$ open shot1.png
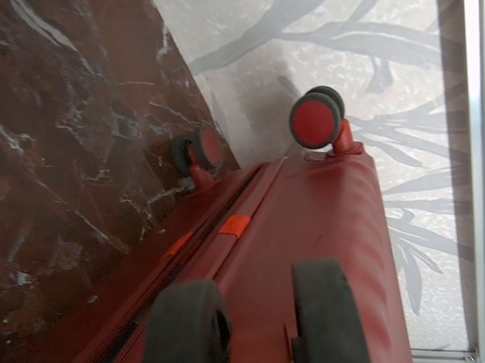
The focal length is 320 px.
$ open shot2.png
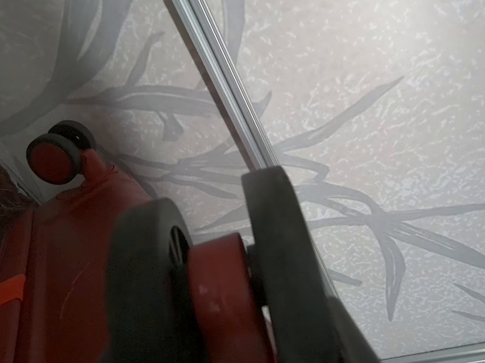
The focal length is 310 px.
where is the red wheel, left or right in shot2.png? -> left
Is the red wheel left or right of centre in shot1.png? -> right
